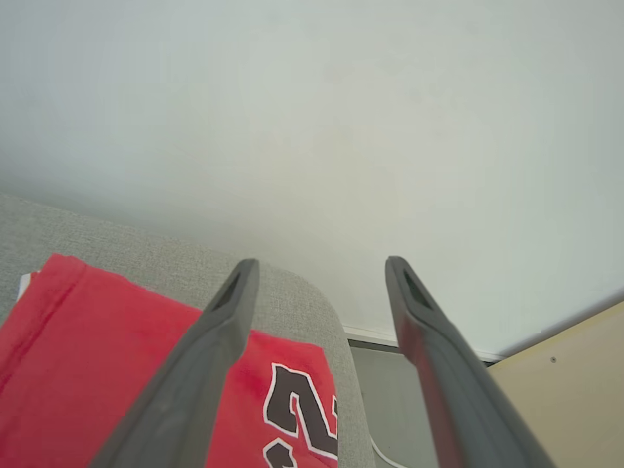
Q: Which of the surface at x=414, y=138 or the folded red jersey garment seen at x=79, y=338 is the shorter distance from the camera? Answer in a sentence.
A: Of the folded red jersey garment seen at x=79, y=338 and the surface at x=414, y=138, the one nearer the lens is the folded red jersey garment seen at x=79, y=338.
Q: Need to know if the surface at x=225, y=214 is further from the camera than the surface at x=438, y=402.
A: Yes.
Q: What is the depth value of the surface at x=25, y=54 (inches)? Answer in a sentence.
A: Seen from the camera, the surface at x=25, y=54 lies at a depth of 10.7 inches.
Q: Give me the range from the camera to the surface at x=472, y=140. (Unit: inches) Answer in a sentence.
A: Looking through the camera, the surface at x=472, y=140 is about 14.2 inches away.
